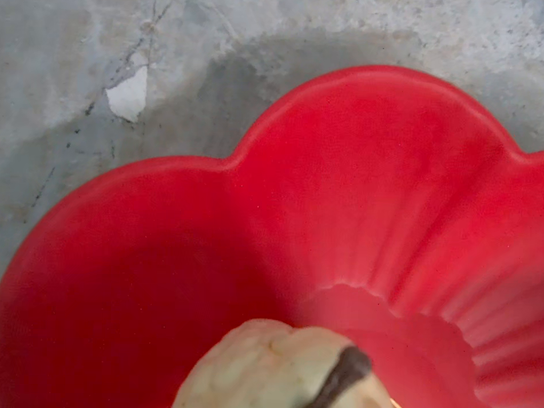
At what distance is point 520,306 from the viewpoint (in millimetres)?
145

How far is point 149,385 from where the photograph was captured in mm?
122

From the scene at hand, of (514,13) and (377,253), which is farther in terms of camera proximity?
(514,13)

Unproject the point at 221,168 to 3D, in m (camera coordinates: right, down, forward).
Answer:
(-0.014, -0.009, 0.109)

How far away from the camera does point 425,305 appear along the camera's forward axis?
5.90 inches

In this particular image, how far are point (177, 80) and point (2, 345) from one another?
0.105 m

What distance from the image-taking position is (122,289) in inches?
4.43

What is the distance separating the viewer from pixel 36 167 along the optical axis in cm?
15.0

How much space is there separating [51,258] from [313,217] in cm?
7.8

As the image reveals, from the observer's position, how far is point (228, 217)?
0.119 m

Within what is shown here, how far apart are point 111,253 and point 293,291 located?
0.066 m

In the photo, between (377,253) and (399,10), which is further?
(399,10)

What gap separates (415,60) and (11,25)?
15.9cm

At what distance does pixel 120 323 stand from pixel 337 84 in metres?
0.091

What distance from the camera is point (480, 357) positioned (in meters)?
0.151

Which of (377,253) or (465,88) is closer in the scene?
(377,253)

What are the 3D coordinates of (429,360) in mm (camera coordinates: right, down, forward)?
(64, 60, 149)

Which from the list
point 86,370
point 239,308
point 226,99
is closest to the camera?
point 86,370

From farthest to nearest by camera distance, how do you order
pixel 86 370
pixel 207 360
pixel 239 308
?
pixel 239 308
pixel 86 370
pixel 207 360

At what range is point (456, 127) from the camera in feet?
0.381

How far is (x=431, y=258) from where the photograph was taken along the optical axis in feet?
0.471

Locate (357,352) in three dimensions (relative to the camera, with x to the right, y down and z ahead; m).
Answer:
(0.019, 0.030, 0.080)
